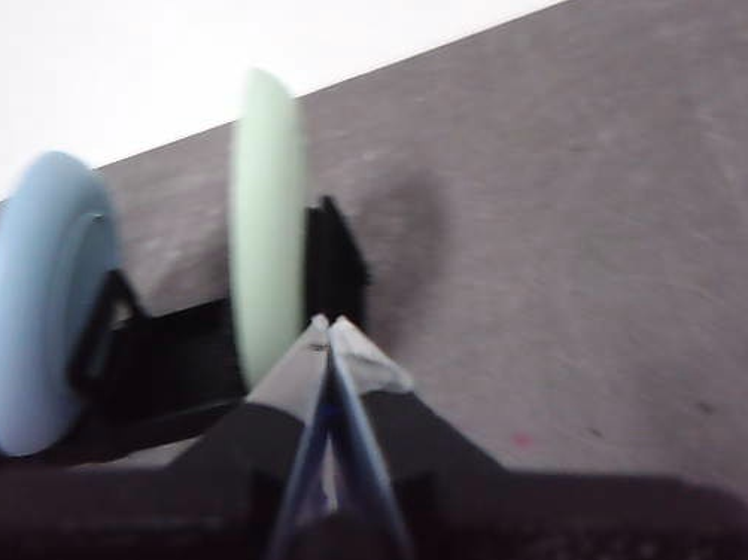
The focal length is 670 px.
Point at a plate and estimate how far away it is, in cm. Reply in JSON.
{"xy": [52, 253], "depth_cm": 38.9}
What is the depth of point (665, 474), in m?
0.31
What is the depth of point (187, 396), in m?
0.47
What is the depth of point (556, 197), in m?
0.49
